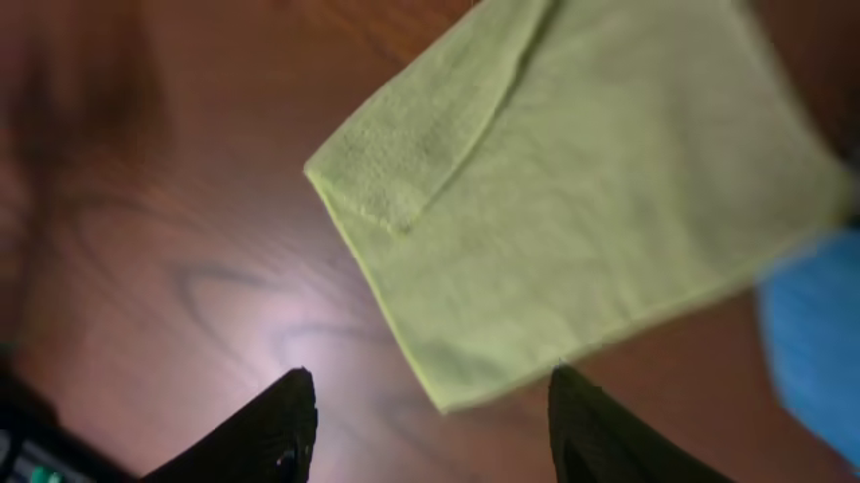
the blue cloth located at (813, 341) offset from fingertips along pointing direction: 0.135 m
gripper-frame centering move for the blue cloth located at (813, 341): right by 0.226 m, then down by 0.088 m
